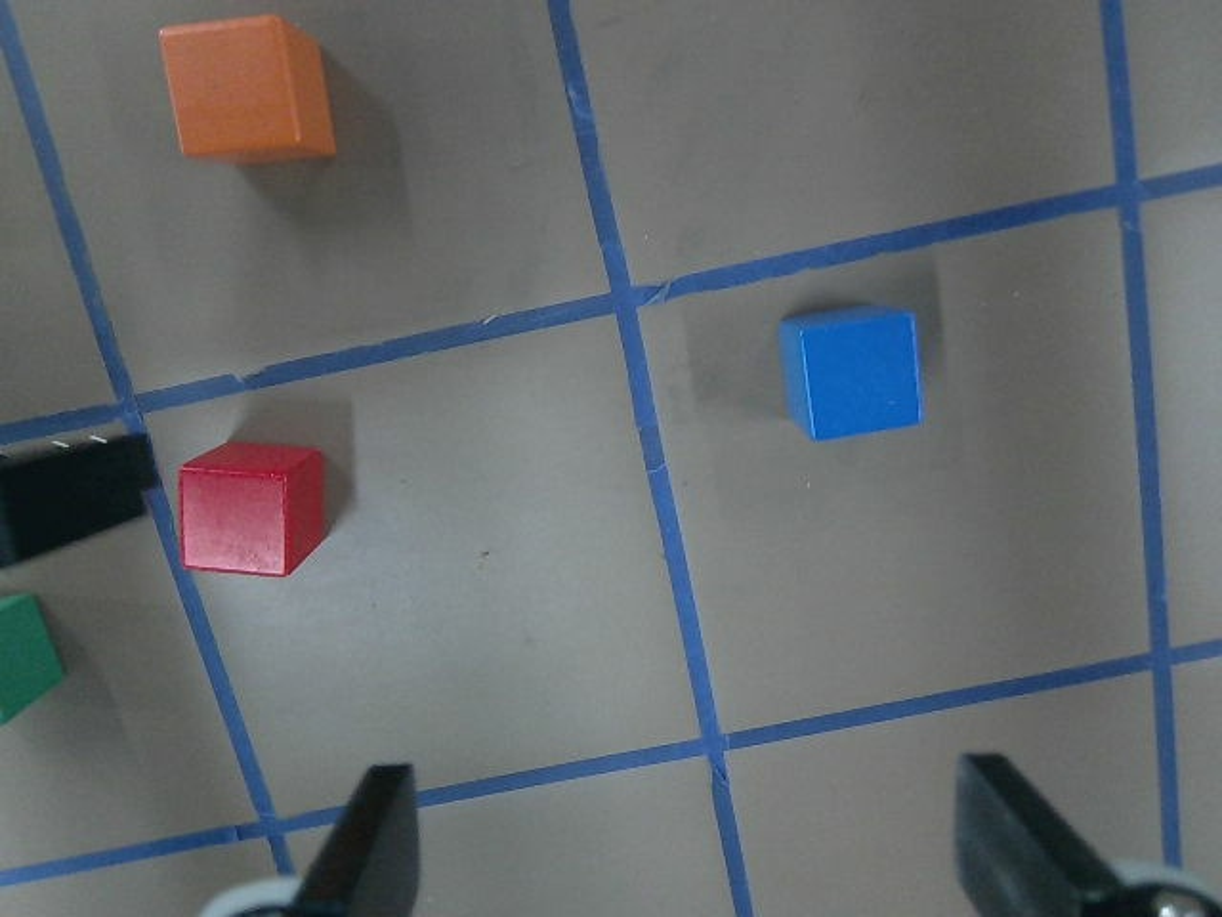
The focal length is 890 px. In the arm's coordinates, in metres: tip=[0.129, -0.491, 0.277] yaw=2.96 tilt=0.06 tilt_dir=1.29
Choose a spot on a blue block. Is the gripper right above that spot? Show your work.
Blue block: at (850, 362)
Spot straight below the gripper: (643, 480)
Error right in the image: about 0.086 m
Error up in the image: about 0.059 m
Image right, in the arm's axes = (cos(yaw), sin(yaw)) = (cos(2.96), sin(2.96)) = (-0.984, 0.181)
Image up, in the arm's axes = (-sin(yaw), cos(yaw)) = (-0.181, -0.984)
Move = error right * image right + error up * image up = 0.086 * (-0.984, 0.181) + 0.059 * (-0.181, -0.984) = (-0.095, -0.042) m
Target = tip + move = (0.129, -0.491) + (-0.095, -0.042) = (0.034, -0.533) m
Distance to move = sqrt((-0.095)^2 + (-0.042)^2) = 0.104 m
Lined up (within 0.02 m)? 0.104 >= 0.02, so no
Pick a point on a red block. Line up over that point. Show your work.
Red block: at (249, 495)
Spot straight below the gripper: (643, 480)
Error right in the image: about -0.172 m
Error up in the image: about 0.008 m
Image right, in the arm's axes = (cos(yaw), sin(yaw)) = (cos(2.96), sin(2.96)) = (-0.984, 0.181)
Image up, in the arm's axes = (-sin(yaw), cos(yaw)) = (-0.181, -0.984)
Move = error right * image right + error up * image up = -0.172 * (-0.984, 0.181) + 0.008 * (-0.181, -0.984) = (0.168, -0.039) m
Target = tip + move = (0.129, -0.491) + (0.168, -0.039) = (0.297, -0.530) m
Distance to move = sqrt(0.168^2 + (-0.039)^2) = 0.172 m
Lined up already (within 0.02 m)? 0.172 >= 0.02, so no
